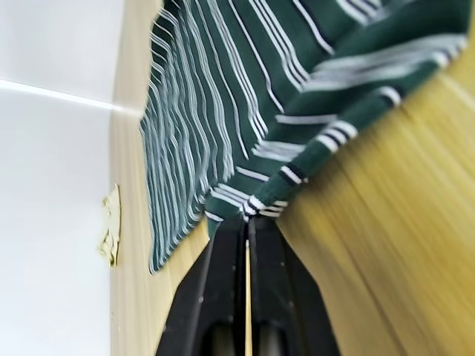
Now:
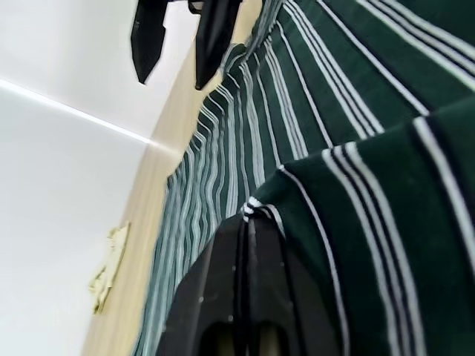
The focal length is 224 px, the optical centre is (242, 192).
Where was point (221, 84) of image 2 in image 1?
[163, 7]
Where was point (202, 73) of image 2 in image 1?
out of view
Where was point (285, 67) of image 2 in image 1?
out of view
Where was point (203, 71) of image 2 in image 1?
out of view
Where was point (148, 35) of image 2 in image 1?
out of view
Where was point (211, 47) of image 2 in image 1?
out of view
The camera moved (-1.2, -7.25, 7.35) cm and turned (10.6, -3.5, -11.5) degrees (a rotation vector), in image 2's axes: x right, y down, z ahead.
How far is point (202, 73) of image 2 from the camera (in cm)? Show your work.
In image 1: out of view, so can't triangulate
Depth ≈ 16.5 cm
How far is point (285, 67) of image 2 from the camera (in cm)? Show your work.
In image 1: out of view, so can't triangulate
Depth ≈ 17.0 cm
